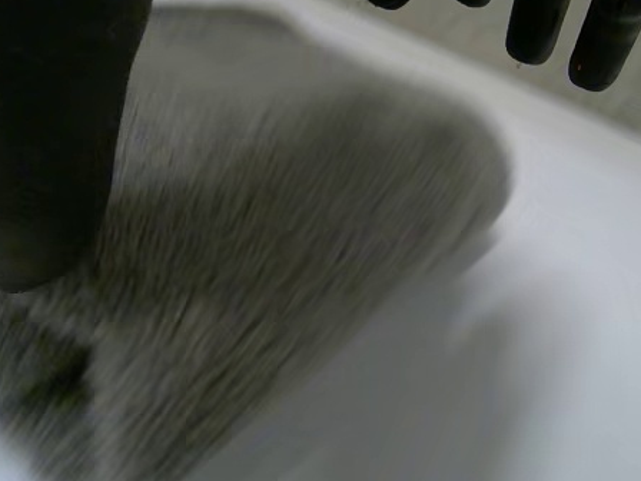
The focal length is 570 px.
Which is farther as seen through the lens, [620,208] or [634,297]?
[620,208]

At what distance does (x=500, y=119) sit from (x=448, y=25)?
22.5 cm

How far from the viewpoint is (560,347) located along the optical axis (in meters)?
0.25

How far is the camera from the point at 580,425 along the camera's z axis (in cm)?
21.2

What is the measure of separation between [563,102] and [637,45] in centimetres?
9.4

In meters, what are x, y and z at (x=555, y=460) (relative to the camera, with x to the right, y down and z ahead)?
(0.083, 0.077, 0.197)

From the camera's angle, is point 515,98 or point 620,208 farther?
point 515,98

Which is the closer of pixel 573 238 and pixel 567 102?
pixel 573 238

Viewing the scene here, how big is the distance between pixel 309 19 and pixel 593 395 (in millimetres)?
583

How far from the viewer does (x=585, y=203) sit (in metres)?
0.39

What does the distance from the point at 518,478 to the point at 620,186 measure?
1.047 ft

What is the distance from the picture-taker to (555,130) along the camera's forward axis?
0.51 metres

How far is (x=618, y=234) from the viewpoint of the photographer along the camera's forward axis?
1.175 feet

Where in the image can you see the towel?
(298,209)

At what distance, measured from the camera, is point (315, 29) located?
65.9 centimetres

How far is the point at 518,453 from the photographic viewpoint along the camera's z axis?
19.7 centimetres

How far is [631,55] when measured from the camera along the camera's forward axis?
0.54 meters

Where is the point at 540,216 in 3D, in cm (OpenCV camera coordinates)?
(14.1, -1.5, 35.2)
